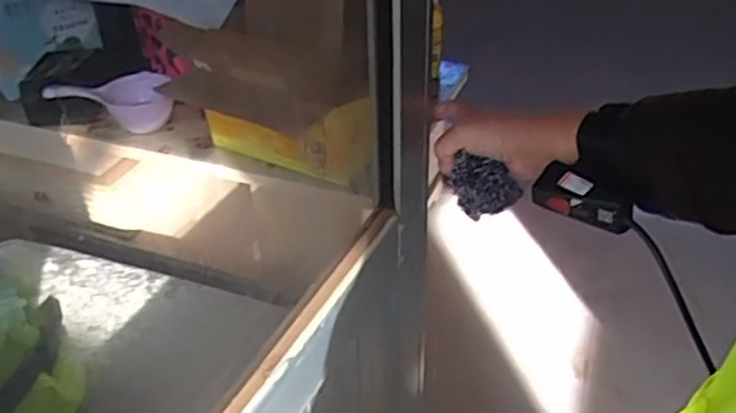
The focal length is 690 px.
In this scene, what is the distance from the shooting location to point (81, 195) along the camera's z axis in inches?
80.51

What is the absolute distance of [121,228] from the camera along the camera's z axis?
79.55 inches

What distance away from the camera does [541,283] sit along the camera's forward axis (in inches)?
72.91

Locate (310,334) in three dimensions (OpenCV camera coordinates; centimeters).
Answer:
(-4.5, 10.0, 54.2)

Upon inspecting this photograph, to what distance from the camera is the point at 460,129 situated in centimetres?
58.8

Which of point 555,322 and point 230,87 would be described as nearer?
point 230,87

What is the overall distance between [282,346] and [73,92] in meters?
1.48

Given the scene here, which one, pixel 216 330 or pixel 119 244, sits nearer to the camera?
pixel 216 330

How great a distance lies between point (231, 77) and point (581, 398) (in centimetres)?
112.2

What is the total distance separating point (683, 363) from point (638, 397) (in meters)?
0.14

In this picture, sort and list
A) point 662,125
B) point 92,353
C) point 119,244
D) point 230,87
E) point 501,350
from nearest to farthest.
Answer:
point 662,125, point 92,353, point 230,87, point 501,350, point 119,244

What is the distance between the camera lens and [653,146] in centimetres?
49.2

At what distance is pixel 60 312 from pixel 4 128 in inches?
38.09

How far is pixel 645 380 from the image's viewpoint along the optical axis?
67.14 inches

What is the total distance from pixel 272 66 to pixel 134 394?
750 millimetres

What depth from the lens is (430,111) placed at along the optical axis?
27.23 inches

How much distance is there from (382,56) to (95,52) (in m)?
1.64

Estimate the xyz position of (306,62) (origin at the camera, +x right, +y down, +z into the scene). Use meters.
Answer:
(-0.132, -0.307, 1.483)

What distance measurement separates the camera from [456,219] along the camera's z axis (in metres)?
1.84

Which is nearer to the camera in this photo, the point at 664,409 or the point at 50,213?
the point at 664,409

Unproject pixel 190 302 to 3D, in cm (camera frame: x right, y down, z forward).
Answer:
(-32.0, 17.4, 125.3)

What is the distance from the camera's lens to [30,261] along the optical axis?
135.8 centimetres

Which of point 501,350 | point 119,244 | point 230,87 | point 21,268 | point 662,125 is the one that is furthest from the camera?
point 119,244
